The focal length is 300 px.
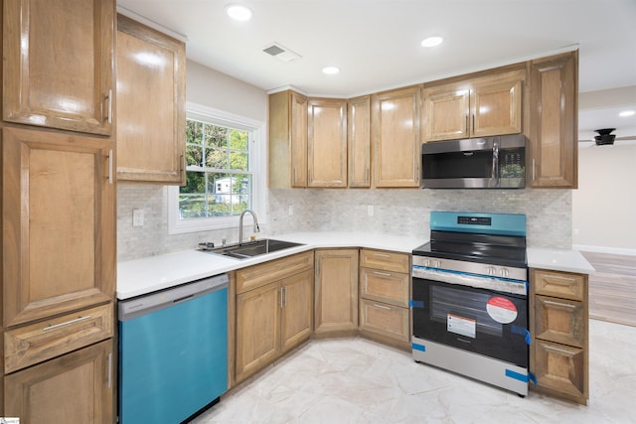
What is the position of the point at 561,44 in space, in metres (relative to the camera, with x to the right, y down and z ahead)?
(1.81, -1.25, 2.22)

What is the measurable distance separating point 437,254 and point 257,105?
2.27m

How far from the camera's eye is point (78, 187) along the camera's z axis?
1320 millimetres

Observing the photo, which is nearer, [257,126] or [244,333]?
[244,333]

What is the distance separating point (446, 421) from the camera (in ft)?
6.18

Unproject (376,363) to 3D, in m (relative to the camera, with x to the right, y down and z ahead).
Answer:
(0.49, 1.29, 2.54)

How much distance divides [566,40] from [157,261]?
332cm

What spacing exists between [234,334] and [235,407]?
0.46m

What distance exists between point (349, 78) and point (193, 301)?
238 cm

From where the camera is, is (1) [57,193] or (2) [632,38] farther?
(2) [632,38]

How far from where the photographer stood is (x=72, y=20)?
129cm

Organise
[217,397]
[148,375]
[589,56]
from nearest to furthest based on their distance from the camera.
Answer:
[148,375] < [217,397] < [589,56]

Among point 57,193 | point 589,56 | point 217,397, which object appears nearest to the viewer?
point 57,193

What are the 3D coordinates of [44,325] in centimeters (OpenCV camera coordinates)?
(-113, 47, 123)

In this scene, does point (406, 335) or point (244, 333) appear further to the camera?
point (406, 335)

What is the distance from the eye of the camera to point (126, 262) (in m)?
2.05

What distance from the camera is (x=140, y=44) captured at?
6.20 feet

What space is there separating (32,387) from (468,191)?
10.8 feet

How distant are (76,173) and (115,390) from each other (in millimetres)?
1062

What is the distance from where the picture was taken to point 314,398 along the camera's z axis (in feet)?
6.88

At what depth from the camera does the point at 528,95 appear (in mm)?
2420

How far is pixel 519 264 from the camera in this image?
2.11 meters

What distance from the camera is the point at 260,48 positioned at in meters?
2.27
